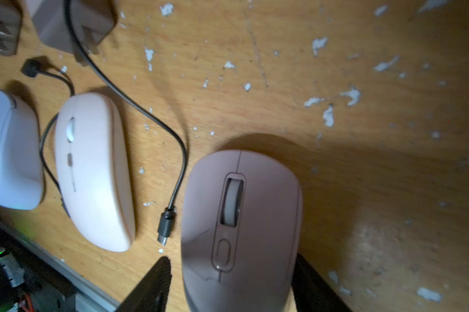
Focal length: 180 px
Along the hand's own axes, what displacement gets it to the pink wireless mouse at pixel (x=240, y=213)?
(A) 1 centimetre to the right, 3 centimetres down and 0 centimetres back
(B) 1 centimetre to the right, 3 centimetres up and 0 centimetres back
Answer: B
